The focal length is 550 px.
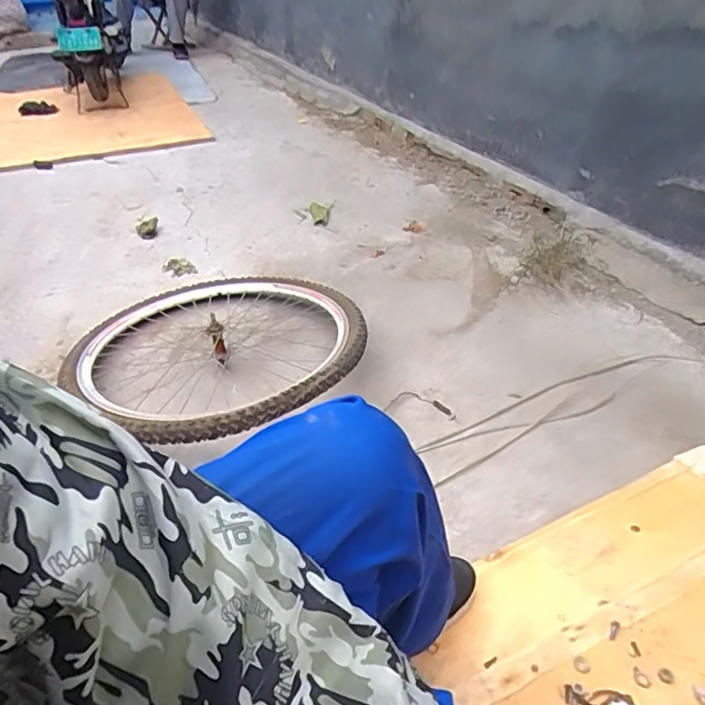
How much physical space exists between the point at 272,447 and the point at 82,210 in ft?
5.801

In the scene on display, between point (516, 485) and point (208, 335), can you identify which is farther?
point (208, 335)

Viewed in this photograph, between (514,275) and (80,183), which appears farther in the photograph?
(80,183)

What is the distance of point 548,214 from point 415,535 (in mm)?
1592

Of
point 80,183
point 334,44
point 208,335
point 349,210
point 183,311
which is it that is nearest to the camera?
point 208,335

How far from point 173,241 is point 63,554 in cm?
153.0

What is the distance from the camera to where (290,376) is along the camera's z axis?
1082mm

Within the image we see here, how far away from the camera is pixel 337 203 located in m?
1.893

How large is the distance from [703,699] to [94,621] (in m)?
0.769

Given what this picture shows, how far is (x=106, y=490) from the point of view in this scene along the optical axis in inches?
11.76

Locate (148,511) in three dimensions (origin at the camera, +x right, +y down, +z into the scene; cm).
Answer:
(-11.6, 9.0, 31.5)

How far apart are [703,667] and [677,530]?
8.59 inches

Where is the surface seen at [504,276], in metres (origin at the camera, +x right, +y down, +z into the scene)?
(0.417, -0.208, 1.516)

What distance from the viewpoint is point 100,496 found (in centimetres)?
29.7

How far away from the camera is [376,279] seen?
1529 millimetres

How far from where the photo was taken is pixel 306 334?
1.207m

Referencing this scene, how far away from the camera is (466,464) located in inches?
40.52

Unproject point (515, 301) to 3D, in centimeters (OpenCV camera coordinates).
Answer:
(42.4, -13.3, 144.1)

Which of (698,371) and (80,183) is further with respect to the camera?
(80,183)

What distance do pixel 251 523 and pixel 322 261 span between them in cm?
129.9

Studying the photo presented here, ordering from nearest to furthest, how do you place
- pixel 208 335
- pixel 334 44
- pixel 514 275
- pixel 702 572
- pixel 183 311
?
pixel 702 572 < pixel 208 335 < pixel 183 311 < pixel 514 275 < pixel 334 44

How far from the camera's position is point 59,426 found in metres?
0.310

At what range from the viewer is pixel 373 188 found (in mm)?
1930
